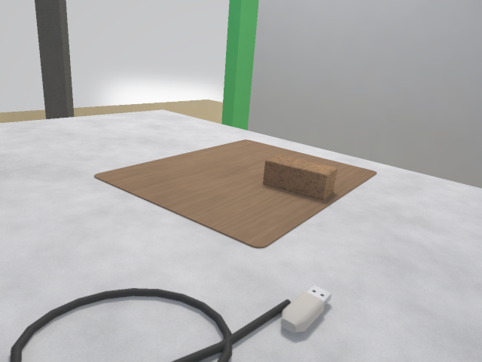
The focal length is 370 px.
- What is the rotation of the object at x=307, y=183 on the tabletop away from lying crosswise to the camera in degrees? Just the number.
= 31
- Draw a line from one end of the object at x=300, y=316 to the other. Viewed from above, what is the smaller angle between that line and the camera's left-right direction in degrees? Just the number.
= 52
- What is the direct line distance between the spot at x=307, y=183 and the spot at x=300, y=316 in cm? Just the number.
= 19.5
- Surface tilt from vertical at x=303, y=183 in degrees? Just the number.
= 0
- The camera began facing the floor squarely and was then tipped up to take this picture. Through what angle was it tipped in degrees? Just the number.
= 71
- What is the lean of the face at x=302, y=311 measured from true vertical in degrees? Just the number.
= 89
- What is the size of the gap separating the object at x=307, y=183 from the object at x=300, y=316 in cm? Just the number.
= 15.6
